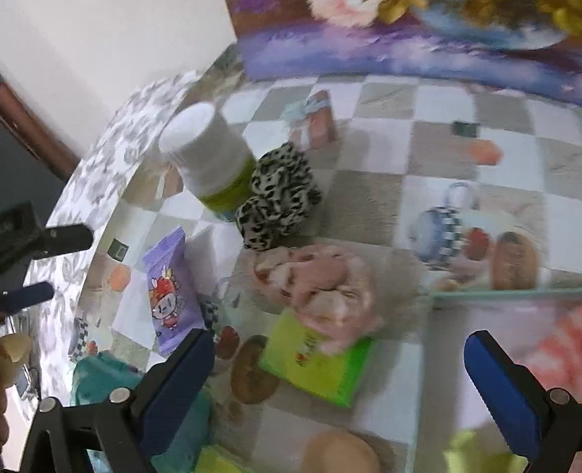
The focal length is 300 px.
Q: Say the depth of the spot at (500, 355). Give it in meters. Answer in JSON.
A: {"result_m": 0.07}
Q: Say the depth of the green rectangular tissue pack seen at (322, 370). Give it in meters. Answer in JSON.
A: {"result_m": 0.17}
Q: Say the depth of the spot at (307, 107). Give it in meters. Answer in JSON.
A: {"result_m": 0.31}
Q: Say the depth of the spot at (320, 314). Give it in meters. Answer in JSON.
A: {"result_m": 0.17}
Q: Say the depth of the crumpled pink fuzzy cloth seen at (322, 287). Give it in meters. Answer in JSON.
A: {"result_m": 0.18}
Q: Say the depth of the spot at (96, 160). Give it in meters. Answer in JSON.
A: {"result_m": 0.47}
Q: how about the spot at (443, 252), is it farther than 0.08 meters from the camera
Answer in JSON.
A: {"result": true}
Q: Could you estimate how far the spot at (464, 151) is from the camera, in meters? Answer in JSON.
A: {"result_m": 0.22}
